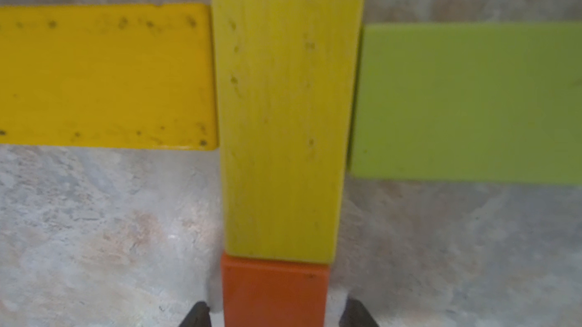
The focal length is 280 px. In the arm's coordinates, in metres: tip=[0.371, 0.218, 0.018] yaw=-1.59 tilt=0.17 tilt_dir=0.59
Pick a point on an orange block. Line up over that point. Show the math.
Orange block: pixel (274, 278)
Where the gripper would land: (278, 313)
Offset right in the image ≈ 0.000 m
Offset up in the image ≈ 0.027 m
Image right, in the arm's axes = (cos(yaw), sin(yaw)) = (cos(-1.59), sin(-1.59)) = (-0.019, -1.000)
Image up, in the arm's axes = (-sin(yaw), cos(yaw)) = (1.000, -0.019)
Move = offset right × image right + offset up × image up = 0.000 × (-0.019, -1.000) + 0.027 × (1.000, -0.019) = (0.027, -0.001) m
Goal = tip + move = (0.371, 0.218) + (0.027, -0.001) = (0.398, 0.217) m
Length of the move = √(0.027² + (-0.001)²) = 0.027 m
Already lined up (within 0.02 m)? 0.027 ≥ 0.02, so no
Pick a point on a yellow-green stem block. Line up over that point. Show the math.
Yellow-green stem block: pixel (287, 84)
Where the gripper would land: (278, 313)
Offset right in the image ≈ 0.003 m
Offset up in the image ≈ 0.072 m
Image right, in the arm's axes = (cos(yaw), sin(yaw)) = (cos(-1.59), sin(-1.59)) = (-0.019, -1.000)
Image up, in the arm's axes = (-sin(yaw), cos(yaw)) = (1.000, -0.019)
Move = offset right × image right + offset up × image up = 0.003 × (-0.019, -1.000) + 0.072 × (1.000, -0.019) = (0.072, -0.004) m
Goal = tip + move = (0.371, 0.218) + (0.072, -0.004) = (0.443, 0.214) m
Length of the move = √(0.072² + (-0.004)²) = 0.072 m
Already lined up (within 0.02 m)? 0.072 ≥ 0.02, so no
